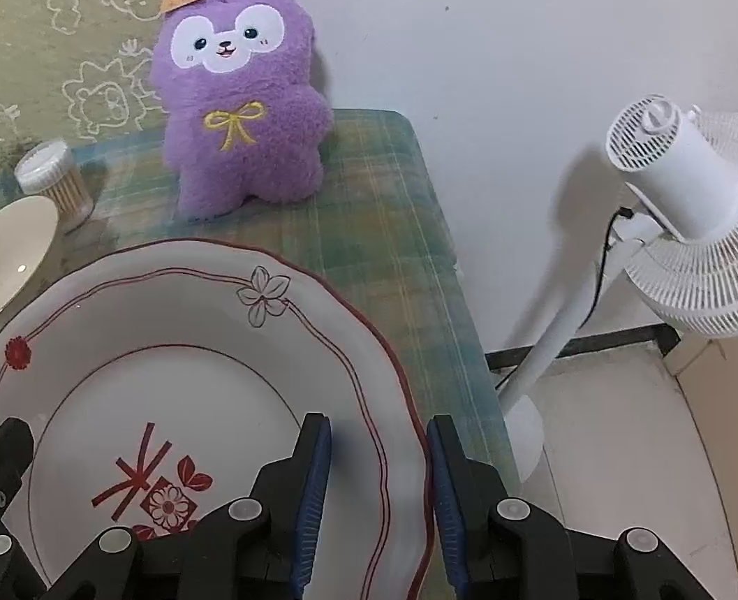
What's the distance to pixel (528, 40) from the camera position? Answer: 383 millimeters.
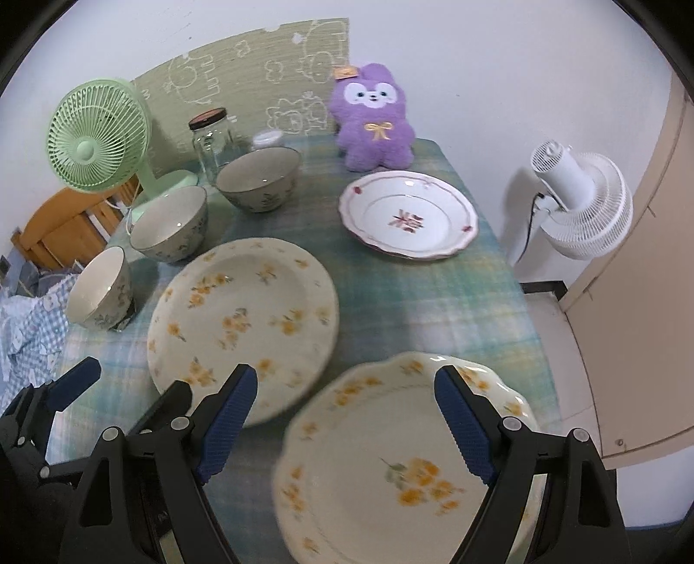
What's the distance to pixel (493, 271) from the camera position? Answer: 291 millimeters.
